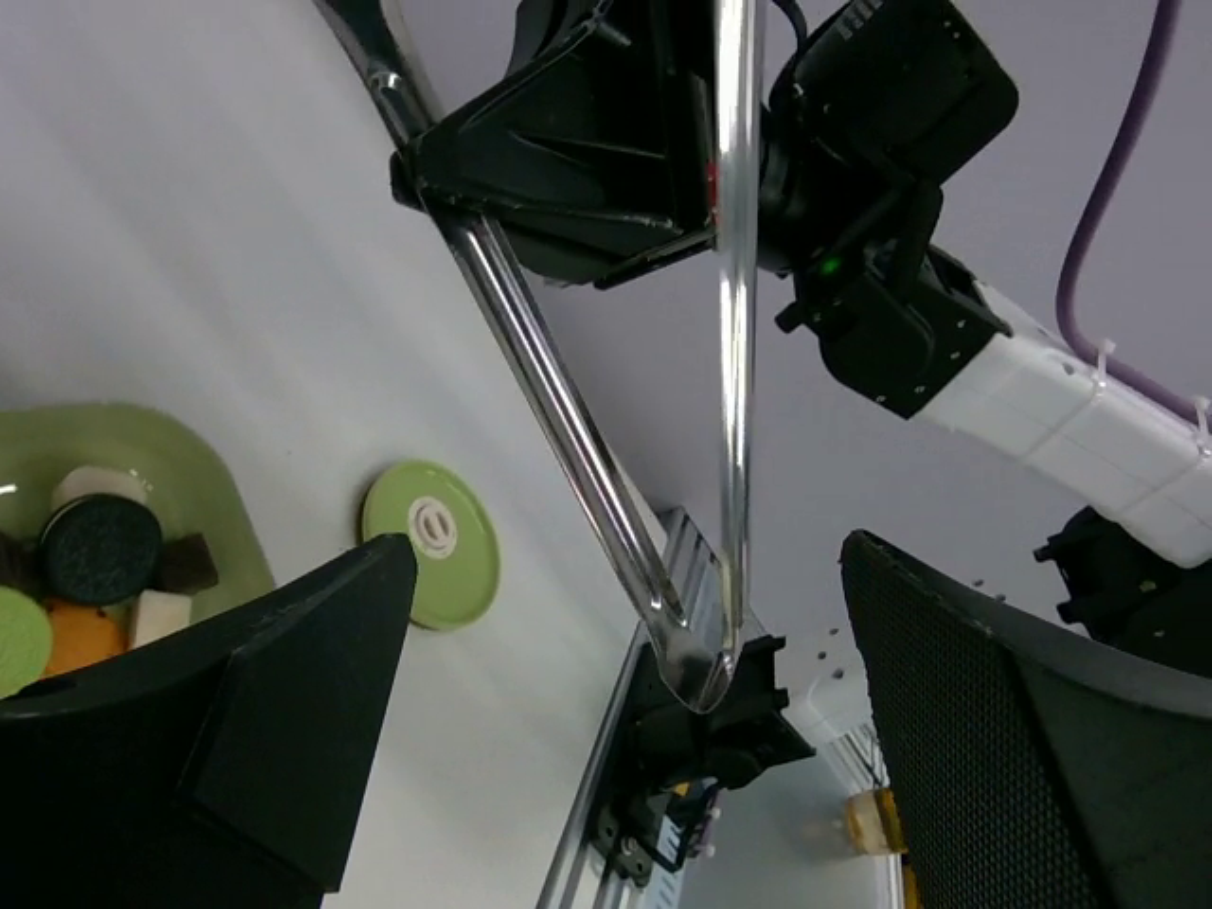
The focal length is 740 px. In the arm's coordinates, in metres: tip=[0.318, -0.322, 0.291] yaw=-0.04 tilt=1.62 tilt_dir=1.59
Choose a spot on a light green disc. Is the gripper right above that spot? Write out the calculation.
Light green disc: pixel (419, 500)
Spot straight below the gripper: (38, 821)
Offset right in the image: about 0.117 m
Offset up in the image: about 0.232 m
Image right, in the arm's axes = (cos(yaw), sin(yaw)) = (cos(-0.04), sin(-0.04)) = (0.999, -0.040)
Image up, in the arm's axes = (-sin(yaw), cos(yaw)) = (0.040, 0.999)
Move = offset right * image right + offset up * image up = 0.117 * (0.999, -0.040) + 0.232 * (0.040, 0.999) = (0.126, 0.227) m
Target = tip + move = (0.318, -0.322) + (0.126, 0.227) = (0.444, -0.095) m
Distance to move = sqrt(0.126^2 + 0.227^2) = 0.260 m
Lined up (within 0.02 m)? 0.260 >= 0.02, so no
